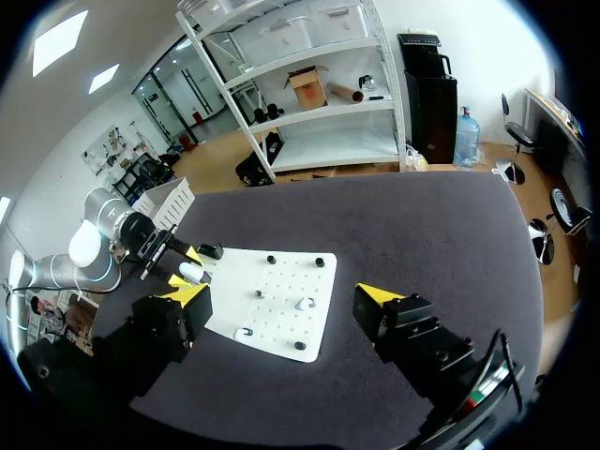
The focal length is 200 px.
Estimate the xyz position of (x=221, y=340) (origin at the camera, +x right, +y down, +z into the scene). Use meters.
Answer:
(-0.105, 0.193, 0.257)

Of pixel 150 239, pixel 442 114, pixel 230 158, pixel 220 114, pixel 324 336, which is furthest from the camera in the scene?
pixel 220 114

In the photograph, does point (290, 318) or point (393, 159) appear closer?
point (290, 318)

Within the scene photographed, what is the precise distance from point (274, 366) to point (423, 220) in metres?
0.306

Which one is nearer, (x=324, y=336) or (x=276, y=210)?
(x=324, y=336)

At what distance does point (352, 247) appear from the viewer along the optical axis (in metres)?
0.287

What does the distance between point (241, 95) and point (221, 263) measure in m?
3.538

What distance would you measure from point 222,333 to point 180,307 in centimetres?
24.6

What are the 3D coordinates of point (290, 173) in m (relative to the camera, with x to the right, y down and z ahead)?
(0.014, -0.399, 1.740)

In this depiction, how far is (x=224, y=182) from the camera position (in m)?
2.220

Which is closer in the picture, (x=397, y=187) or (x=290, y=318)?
(x=290, y=318)

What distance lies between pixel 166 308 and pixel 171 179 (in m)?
2.861

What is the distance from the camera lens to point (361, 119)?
154.8cm

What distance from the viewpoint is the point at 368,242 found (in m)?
0.281

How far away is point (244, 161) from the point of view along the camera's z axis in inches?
77.92

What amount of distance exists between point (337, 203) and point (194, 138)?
469.7cm

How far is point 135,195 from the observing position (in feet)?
9.747

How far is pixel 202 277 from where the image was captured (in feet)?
0.998

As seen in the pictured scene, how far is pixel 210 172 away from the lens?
2.612 meters

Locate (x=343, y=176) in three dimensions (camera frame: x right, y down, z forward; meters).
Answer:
(0.115, -0.088, 0.397)

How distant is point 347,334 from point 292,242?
17.7 centimetres

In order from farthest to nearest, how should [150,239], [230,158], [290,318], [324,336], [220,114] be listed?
[220,114]
[230,158]
[150,239]
[290,318]
[324,336]

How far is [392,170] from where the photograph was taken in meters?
1.365
